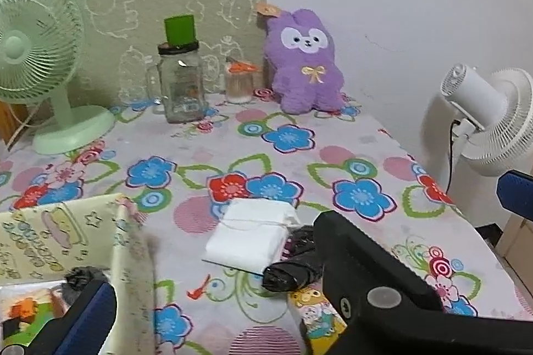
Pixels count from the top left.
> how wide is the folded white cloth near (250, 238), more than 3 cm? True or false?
True
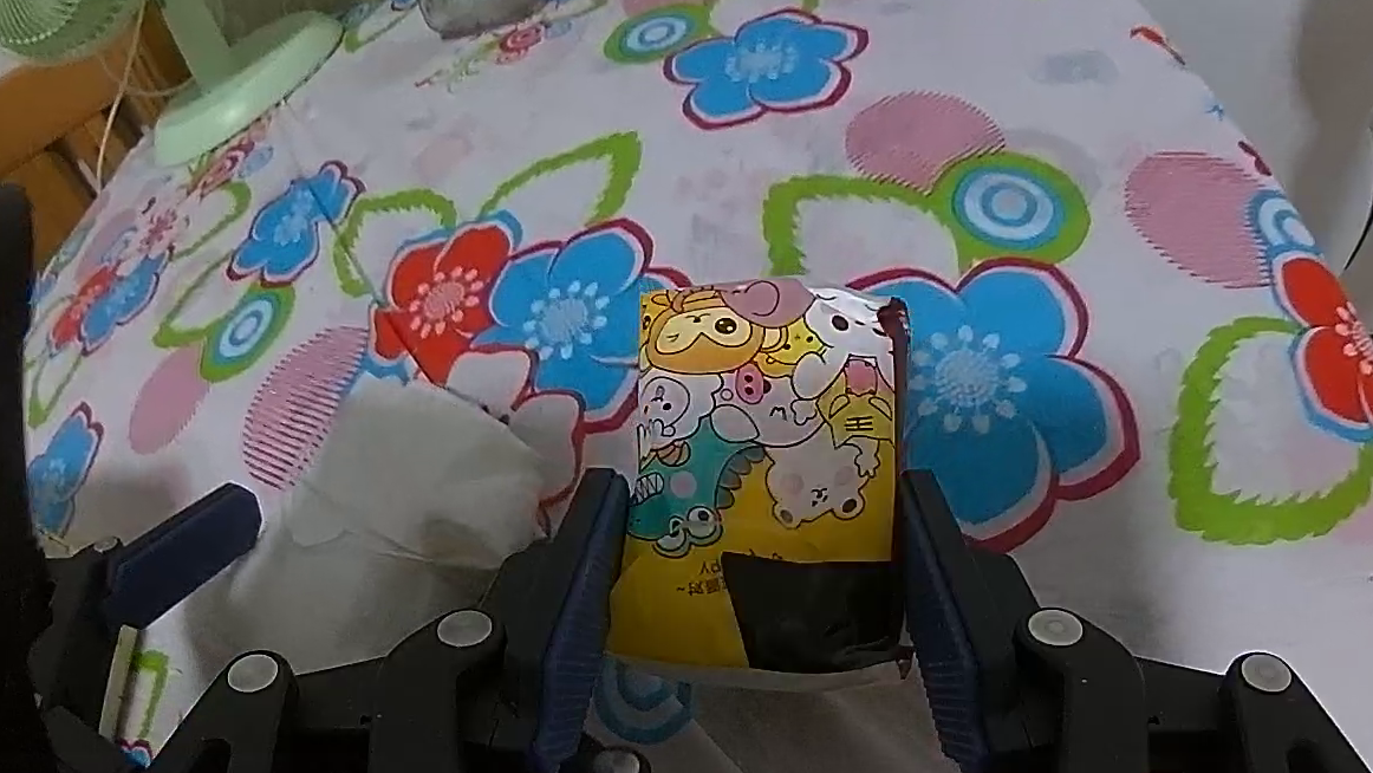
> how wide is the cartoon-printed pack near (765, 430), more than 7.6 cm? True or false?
False
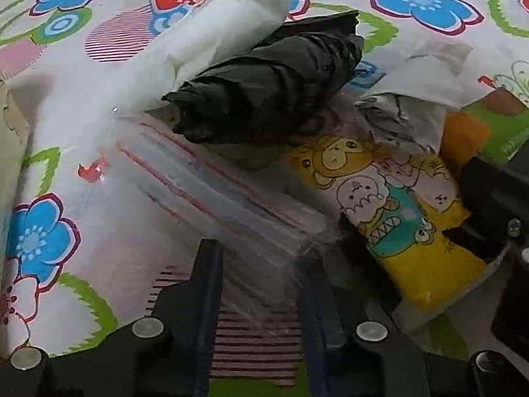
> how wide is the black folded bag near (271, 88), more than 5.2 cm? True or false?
False
